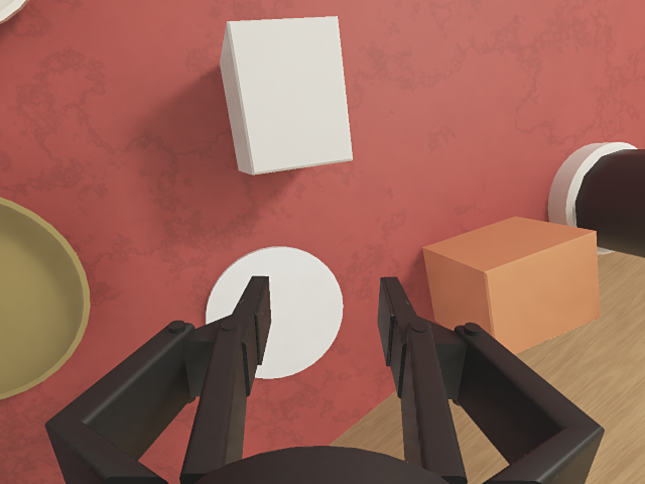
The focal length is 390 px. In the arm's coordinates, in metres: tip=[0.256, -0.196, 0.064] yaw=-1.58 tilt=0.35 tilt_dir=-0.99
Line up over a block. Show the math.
Block: pixel (285, 93)
Going straight down, the gripper lands at: (273, 240)
Gap right in the image ≈ -0.005 m, ignoring height (the point only appears right of the landing spot because of the viewpoint)
Gap up in the image ≈ 0.080 m
Image right, in the arm's axes = (cos(yaw), sin(yaw)) = (cos(-1.58), sin(-1.58)) = (-0.009, -1.000)
Image up, in the arm's axes = (-sin(yaw), cos(yaw)) = (1.000, -0.009)
Move = gap right · image right + gap up · image up = -0.005 · (-0.009, -1.000) + 0.080 · (1.000, -0.009) = (0.080, 0.004) m
Goal = tip + move = (0.256, -0.196) + (0.080, 0.004) = (0.336, -0.192) m
Length of the move = √(0.080² + 0.004²) = 0.080 m
Already lined up (within 0.02 m)? 0.080 ≥ 0.02, so no
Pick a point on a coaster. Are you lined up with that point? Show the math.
Coaster: pixel (293, 306)
Going straight down, the gripper lands at: (273, 240)
Gap right in the image ≈ 0.012 m
Gap up in the image ≈ -0.046 m
Image right, in the arm's axes = (cos(yaw), sin(yaw)) = (cos(-1.58), sin(-1.58)) = (-0.009, -1.000)
Image up, in the arm's axes = (-sin(yaw), cos(yaw)) = (1.000, -0.009)
Move = gap right · image right + gap up · image up = 0.012 · (-0.009, -1.000) + (-0.046) · (1.000, -0.009) = (-0.046, -0.012) m
Goal = tip + move = (0.256, -0.196) + (-0.046, -0.012) = (0.210, -0.208) m
Length of the move = √((-0.046)² + (-0.012)²) = 0.048 m
Lined up (within 0.02 m)? 0.048 ≥ 0.02, so no
